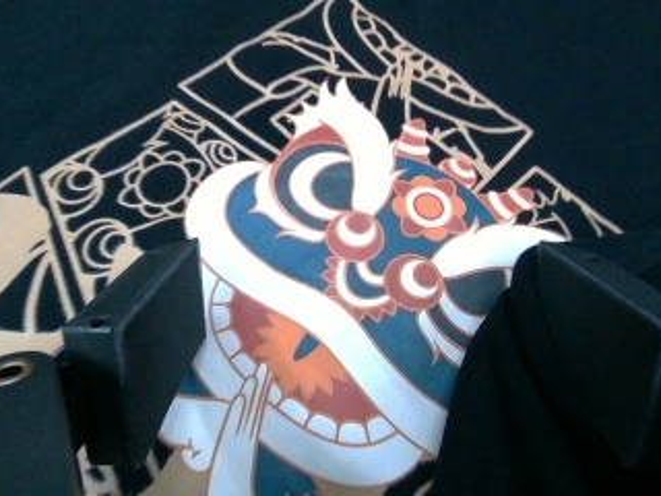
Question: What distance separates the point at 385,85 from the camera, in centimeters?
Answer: Approx. 14.4 centimeters

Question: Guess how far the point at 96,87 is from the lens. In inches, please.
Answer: Approx. 5.3 inches

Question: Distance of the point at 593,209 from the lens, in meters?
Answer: Approx. 0.127 meters

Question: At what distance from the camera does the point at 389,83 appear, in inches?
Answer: Approx. 5.7 inches

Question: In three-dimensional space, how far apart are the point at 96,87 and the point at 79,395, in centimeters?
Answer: Approx. 10.6 centimeters

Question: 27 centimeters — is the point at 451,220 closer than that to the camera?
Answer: Yes

